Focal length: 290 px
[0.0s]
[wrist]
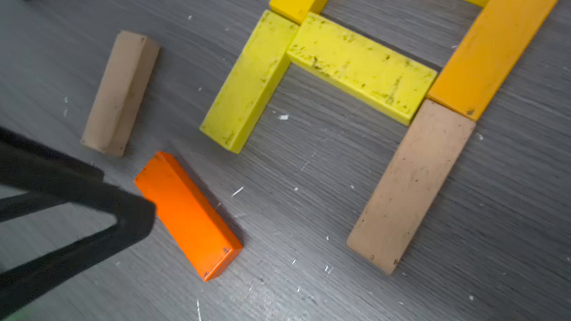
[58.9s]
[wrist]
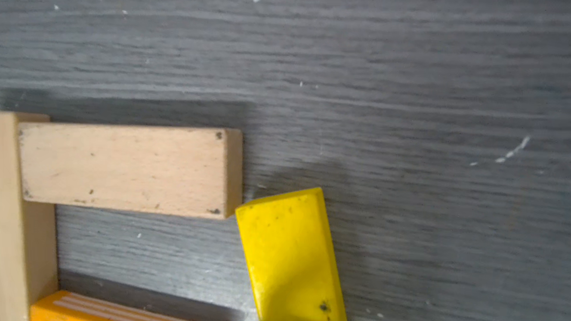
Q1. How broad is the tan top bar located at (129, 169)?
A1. Roughly 0.03 m

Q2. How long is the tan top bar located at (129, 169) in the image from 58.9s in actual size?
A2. Roughly 0.09 m

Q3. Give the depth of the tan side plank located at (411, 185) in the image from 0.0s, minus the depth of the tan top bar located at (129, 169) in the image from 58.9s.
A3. 0.05 m

